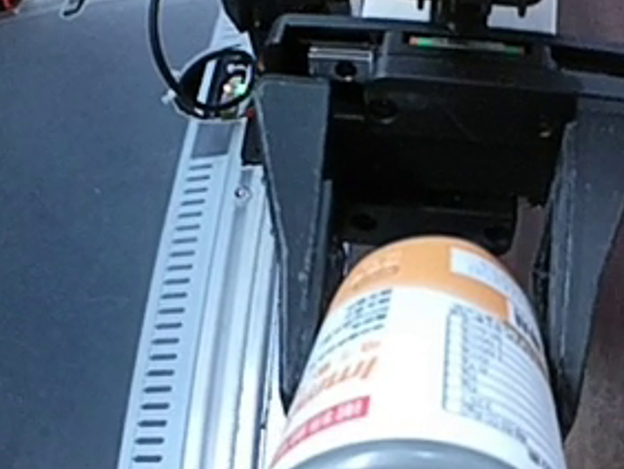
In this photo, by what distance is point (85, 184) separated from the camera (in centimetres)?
55.7

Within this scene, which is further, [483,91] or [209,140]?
[209,140]

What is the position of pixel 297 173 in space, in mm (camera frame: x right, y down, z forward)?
(-3, -14, 172)

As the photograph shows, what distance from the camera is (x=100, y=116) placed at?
0.60 m

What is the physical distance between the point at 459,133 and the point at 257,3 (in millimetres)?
316

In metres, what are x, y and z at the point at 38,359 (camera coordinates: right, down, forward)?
(-0.180, 0.077, 0.465)

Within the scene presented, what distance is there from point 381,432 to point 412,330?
0.090 ft

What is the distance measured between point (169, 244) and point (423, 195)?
0.32 meters

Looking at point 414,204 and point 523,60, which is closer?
point 523,60

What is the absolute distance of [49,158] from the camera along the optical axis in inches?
23.03

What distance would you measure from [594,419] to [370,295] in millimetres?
286

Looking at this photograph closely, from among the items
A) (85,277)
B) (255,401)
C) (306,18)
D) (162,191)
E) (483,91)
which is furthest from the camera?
(162,191)

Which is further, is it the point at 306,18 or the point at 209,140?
the point at 209,140

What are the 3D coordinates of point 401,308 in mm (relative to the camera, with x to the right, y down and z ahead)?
(16, 13, 131)

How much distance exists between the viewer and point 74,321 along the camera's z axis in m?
0.48

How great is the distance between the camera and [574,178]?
0.16m

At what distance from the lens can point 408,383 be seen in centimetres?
10.9

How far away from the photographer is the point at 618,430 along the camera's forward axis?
36.9 centimetres

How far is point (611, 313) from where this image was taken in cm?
41.2

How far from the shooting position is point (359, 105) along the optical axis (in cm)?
19.4

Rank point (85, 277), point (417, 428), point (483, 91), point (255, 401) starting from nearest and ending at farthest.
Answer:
point (417, 428), point (483, 91), point (255, 401), point (85, 277)

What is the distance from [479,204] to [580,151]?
0.163ft

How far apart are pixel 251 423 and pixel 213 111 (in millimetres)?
257
